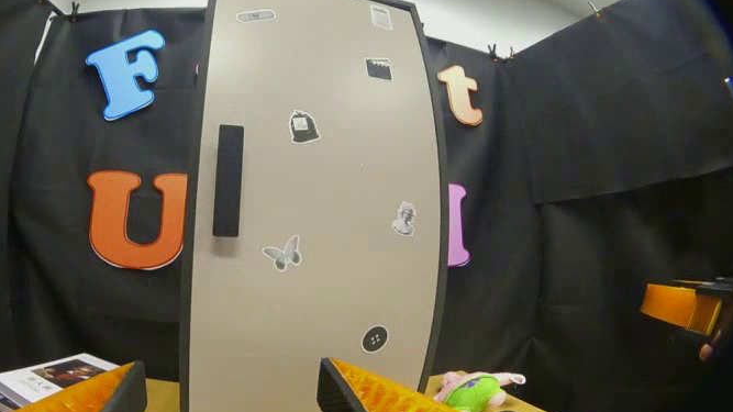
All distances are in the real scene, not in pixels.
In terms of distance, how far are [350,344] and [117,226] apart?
663 millimetres

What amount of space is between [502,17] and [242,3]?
1.743 meters

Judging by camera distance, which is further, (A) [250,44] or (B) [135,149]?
(B) [135,149]

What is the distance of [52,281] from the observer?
1.992 feet

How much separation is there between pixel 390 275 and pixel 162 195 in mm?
619

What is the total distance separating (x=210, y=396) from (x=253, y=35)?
22.66 inches

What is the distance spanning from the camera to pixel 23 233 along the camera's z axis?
58.1cm

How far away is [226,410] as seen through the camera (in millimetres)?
359

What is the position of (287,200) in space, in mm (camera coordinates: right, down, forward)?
(-98, -8, 428)

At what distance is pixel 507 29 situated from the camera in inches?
62.86

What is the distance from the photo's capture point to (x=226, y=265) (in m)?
0.382

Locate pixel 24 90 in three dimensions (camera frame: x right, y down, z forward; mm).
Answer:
(-932, -408, 597)

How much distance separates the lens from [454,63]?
1.242 m

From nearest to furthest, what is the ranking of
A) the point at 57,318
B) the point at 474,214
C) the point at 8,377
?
the point at 8,377
the point at 57,318
the point at 474,214

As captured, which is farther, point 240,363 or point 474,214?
point 474,214

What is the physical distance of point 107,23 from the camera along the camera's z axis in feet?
2.650

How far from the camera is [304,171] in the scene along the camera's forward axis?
444 millimetres

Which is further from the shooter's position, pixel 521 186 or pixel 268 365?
pixel 521 186

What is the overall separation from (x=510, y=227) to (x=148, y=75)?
51.53 inches

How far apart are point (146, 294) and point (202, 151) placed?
1.823 feet

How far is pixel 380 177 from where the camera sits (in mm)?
493

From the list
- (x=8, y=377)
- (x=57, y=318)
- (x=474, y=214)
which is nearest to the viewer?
(x=8, y=377)

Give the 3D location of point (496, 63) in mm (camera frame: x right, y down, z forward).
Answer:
(606, -659, 1331)
